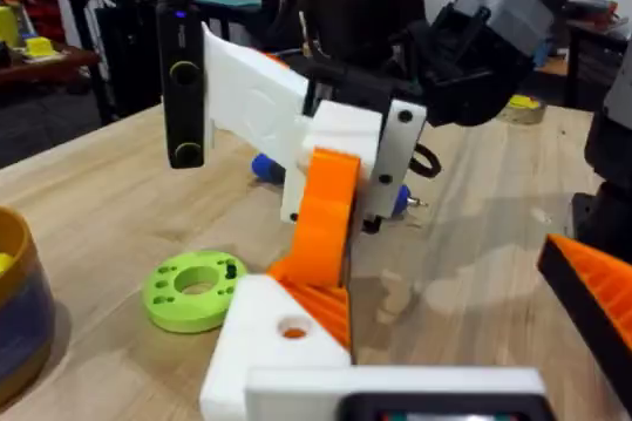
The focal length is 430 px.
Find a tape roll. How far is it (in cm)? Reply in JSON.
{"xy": [13, 299], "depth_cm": 26.6}
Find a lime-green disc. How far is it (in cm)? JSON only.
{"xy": [190, 285], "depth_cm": 38.9}
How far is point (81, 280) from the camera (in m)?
0.392
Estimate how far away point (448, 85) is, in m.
0.303
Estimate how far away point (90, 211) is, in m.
0.486
